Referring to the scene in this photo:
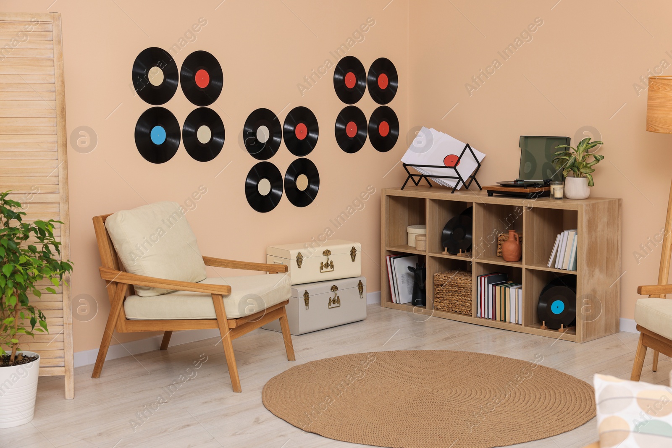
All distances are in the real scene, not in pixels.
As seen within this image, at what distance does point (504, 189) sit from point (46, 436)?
9.48ft

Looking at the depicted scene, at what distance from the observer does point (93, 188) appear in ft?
11.2

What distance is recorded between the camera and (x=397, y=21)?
4.90 metres

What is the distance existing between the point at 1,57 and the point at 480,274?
9.99ft

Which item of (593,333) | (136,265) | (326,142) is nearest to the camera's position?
(136,265)

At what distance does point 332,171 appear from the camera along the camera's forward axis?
4.54 meters

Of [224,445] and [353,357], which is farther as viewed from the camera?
[353,357]

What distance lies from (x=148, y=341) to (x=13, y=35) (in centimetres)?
180

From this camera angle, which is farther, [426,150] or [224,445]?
[426,150]

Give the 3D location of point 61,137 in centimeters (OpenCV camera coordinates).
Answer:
(-124, -39, 283)

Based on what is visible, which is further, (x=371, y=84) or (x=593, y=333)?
(x=371, y=84)

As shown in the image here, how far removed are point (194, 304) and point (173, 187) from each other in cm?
100

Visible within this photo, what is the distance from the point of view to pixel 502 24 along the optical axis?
439 centimetres

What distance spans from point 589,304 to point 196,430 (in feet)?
7.88

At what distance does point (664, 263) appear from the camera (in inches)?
134

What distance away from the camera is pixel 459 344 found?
372 centimetres

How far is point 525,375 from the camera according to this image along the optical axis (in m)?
3.12

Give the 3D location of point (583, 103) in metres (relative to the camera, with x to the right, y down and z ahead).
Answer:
(1.59, -0.78, 4.04)

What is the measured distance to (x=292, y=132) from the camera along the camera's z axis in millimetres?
4270

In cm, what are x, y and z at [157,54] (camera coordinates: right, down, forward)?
(-102, -97, 358)

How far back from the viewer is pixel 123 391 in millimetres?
3018

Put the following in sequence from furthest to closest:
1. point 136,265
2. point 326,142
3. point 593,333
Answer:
point 326,142, point 593,333, point 136,265

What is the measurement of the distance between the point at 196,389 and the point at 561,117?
9.41 ft
